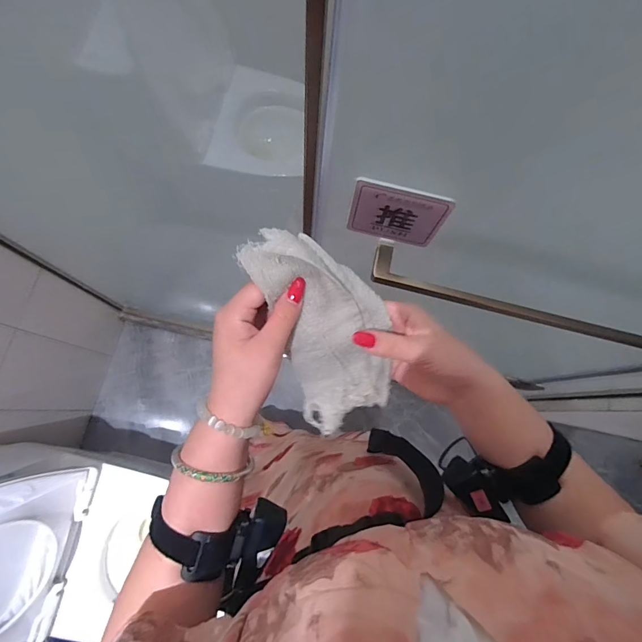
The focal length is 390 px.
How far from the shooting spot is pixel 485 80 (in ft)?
2.43

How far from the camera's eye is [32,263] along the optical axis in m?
0.96

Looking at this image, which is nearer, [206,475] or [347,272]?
[206,475]

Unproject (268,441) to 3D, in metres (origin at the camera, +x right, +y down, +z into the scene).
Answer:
(-0.120, 0.277, 0.899)

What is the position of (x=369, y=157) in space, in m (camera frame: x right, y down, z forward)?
(0.115, -0.385, 0.921)

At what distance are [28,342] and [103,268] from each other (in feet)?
0.98

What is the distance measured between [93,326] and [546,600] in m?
1.34

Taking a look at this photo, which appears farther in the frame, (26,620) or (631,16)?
(26,620)

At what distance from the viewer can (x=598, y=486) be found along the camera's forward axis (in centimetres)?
34.1

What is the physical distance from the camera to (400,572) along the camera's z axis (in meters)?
0.22

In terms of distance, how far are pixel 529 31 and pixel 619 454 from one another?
4.731 ft

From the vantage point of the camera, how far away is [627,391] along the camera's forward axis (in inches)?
36.57

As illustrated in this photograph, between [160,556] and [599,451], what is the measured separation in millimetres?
1666

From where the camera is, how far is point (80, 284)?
1154mm

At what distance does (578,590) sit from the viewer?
0.20 meters

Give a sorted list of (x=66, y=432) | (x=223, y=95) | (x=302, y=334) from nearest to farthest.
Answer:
(x=302, y=334)
(x=223, y=95)
(x=66, y=432)

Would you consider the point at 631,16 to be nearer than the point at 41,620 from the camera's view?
Yes

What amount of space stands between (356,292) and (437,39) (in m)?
0.68

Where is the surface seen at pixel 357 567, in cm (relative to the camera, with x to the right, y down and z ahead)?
(2.1, 14.1, 22.3)

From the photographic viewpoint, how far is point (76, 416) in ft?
4.12

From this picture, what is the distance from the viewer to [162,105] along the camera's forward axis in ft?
3.39

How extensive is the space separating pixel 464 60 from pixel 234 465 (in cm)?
82.2

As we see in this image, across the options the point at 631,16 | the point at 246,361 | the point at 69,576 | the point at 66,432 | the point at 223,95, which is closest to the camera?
the point at 246,361
